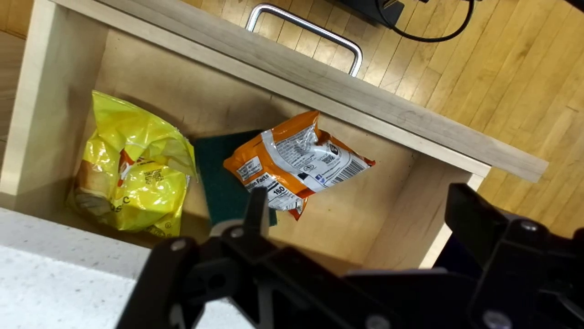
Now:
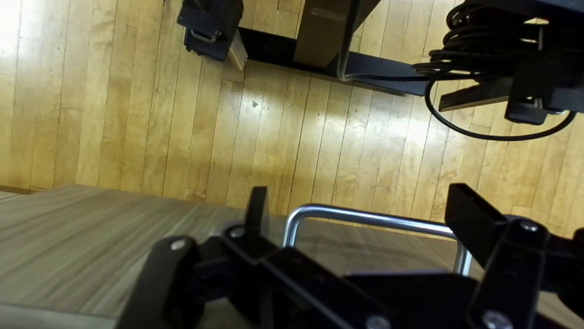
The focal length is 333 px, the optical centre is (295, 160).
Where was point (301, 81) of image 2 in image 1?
out of view
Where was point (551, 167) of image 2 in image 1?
[480, 120]
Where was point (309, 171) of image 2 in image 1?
hidden
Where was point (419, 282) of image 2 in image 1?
on the gripper
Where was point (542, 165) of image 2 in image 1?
[473, 117]
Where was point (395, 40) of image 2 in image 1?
out of view
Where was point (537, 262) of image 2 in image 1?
on the gripper
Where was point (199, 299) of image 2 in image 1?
on the gripper
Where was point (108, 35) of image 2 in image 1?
out of view
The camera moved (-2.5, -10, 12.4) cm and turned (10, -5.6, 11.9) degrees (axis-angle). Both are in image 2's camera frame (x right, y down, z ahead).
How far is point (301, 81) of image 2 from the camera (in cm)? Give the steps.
In image 1: out of view, so can't triangulate
Depth by eye ~ 89.7 cm
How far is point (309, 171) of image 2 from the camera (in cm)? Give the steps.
In image 1: hidden, so can't triangulate
Depth by eye ~ 92.0 cm
